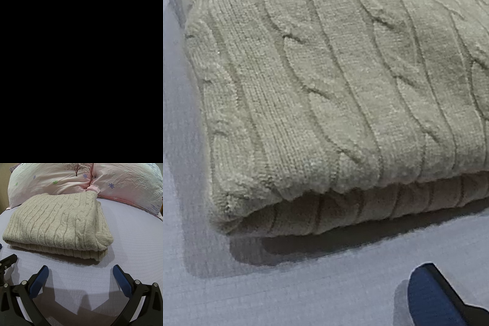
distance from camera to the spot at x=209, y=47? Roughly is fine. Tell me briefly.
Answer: The distance between the lens and the spot at x=209, y=47 is 10 cm.
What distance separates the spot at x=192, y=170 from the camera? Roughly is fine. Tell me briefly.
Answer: From the lens, the spot at x=192, y=170 is about 12 cm away.
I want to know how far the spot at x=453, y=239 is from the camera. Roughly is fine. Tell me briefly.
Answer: Measured from the camera, the spot at x=453, y=239 is 12 cm away.
